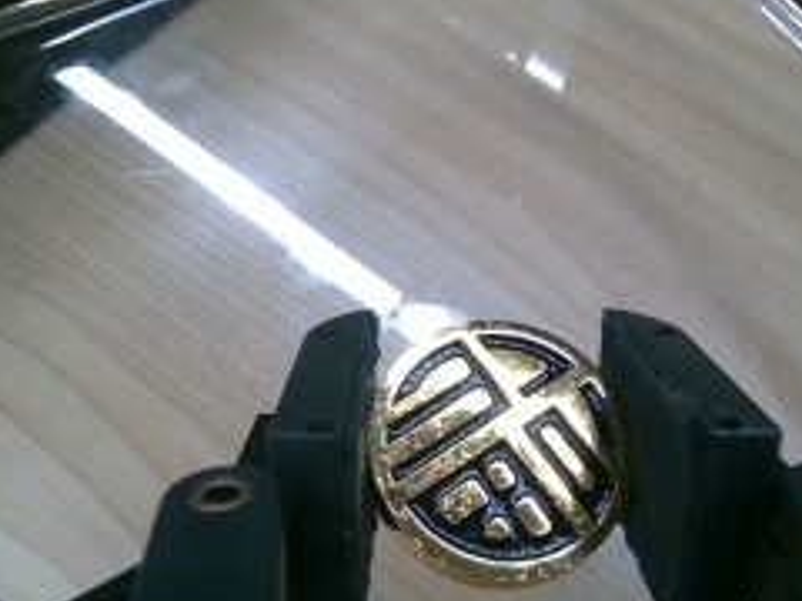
width (the gold coin) (millimeters): 31
depth of the gold coin (millimeters): 90
